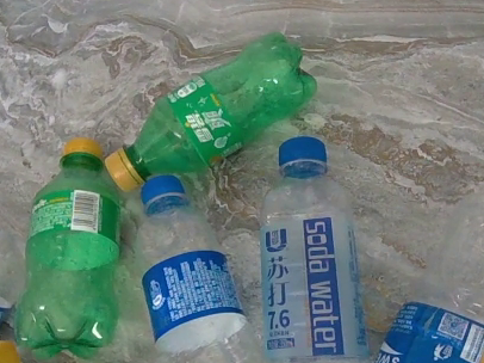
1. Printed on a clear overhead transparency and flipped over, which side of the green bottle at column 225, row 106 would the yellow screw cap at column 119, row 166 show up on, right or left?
right
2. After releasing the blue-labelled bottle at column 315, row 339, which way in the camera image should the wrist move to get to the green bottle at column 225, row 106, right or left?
left
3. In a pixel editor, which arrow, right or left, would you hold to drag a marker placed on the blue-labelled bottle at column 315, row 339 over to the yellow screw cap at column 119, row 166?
left
